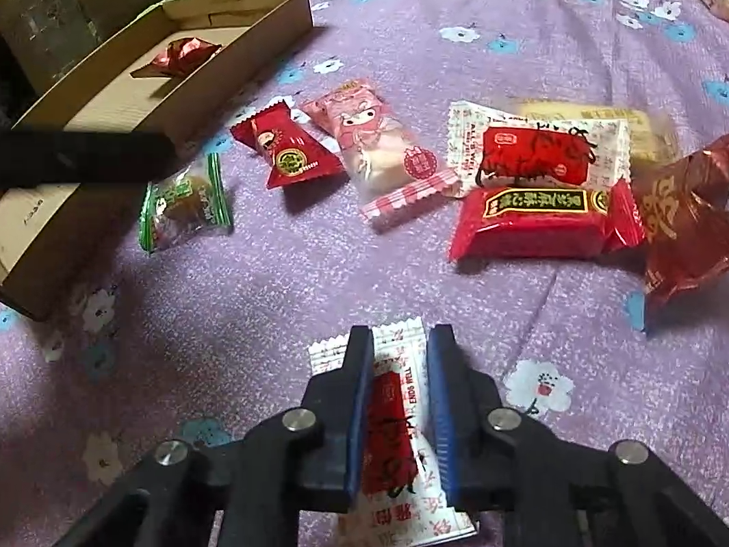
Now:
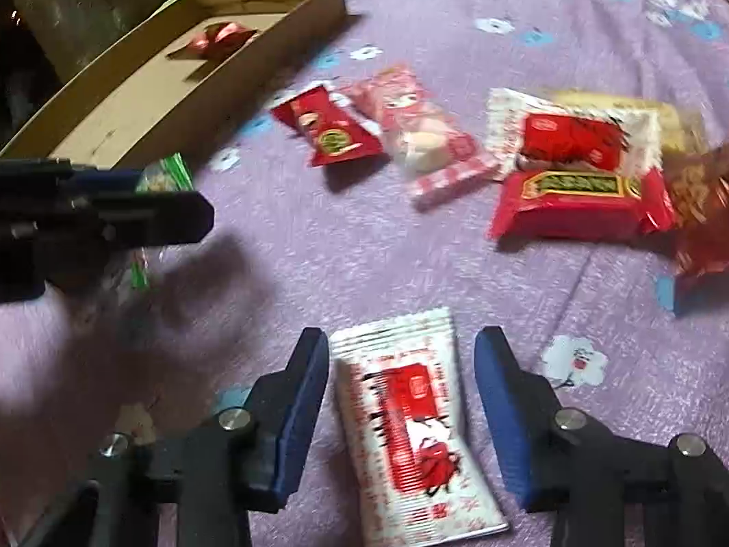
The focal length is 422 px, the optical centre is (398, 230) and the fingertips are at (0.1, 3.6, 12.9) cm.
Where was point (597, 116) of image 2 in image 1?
[562, 128]
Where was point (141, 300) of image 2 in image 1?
[105, 327]
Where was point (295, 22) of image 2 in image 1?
[257, 36]
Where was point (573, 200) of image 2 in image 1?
[536, 218]
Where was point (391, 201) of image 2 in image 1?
[349, 222]
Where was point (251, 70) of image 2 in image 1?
[213, 87]
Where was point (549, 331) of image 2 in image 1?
[512, 356]
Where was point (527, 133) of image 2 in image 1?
[487, 147]
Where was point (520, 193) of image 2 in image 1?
[481, 211]
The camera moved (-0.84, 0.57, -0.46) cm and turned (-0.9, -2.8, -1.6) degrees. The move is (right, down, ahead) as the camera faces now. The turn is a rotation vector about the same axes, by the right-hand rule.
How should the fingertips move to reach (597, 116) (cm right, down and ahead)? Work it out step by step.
Same point in image 1: (562, 128)
Lens distortion: too large to triangulate
Depth by eye ≈ 14.8 cm
Right of the camera ≈ 7.8 cm
Down from the camera ≈ -4.5 cm
From the fingertips = (right, down, depth) - fingertips = (7.8, -4.5, 14.8) - (0.1, 3.6, 12.9) = (7.7, -8.1, 1.9) cm
Between the fingers? no
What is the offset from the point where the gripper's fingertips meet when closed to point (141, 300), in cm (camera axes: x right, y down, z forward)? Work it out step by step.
Same point in image 1: (105, 327)
Lens distortion: too large to triangulate
Depth by eye ≈ 16.7 cm
Right of the camera ≈ -11.9 cm
Down from the camera ≈ 3.2 cm
From the fingertips = (right, down, depth) - fingertips = (-11.9, 3.2, 16.7) - (0.1, 3.6, 12.9) = (-12.0, -0.4, 3.8) cm
Between the fingers? no
